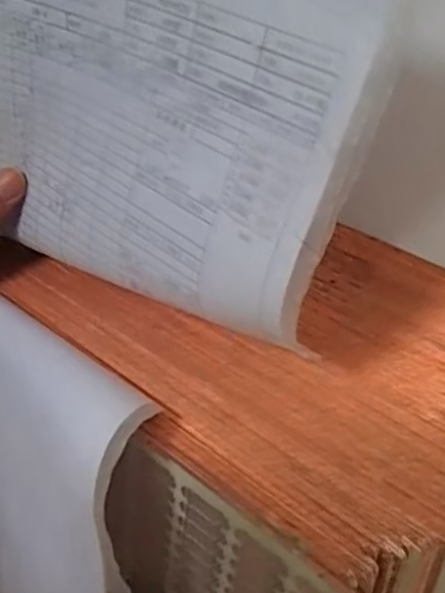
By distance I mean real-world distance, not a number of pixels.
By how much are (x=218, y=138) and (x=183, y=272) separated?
2.45 inches

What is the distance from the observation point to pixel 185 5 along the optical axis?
26.2 centimetres

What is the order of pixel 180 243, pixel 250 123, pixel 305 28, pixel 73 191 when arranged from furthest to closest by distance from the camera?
pixel 73 191
pixel 180 243
pixel 250 123
pixel 305 28

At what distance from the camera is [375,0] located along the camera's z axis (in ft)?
0.70

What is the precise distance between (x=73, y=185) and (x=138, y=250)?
0.06m

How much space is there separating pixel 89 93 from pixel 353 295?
0.557 feet

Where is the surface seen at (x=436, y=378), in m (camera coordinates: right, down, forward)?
(0.102, 0.039, 0.306)

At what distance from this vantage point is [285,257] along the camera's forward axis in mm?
252

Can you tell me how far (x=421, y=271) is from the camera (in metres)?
0.36

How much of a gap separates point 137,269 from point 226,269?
0.197ft

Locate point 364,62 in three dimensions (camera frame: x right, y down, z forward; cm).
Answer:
(5.0, -8.2, 22.3)

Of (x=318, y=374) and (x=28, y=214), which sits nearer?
(x=318, y=374)

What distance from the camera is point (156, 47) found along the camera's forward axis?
280 mm

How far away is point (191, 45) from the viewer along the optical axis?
0.869 feet

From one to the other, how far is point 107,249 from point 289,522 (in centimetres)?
15.5

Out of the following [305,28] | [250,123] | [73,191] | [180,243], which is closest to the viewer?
[305,28]

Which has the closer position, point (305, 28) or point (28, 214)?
point (305, 28)

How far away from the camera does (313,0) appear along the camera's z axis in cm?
22.3

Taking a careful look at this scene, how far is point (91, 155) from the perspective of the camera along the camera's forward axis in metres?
0.32

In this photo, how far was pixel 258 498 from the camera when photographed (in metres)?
0.28

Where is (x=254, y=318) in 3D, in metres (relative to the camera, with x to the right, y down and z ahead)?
(0.014, 0.009, 0.278)

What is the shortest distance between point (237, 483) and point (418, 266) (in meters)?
0.16

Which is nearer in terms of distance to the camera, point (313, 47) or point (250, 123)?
point (313, 47)
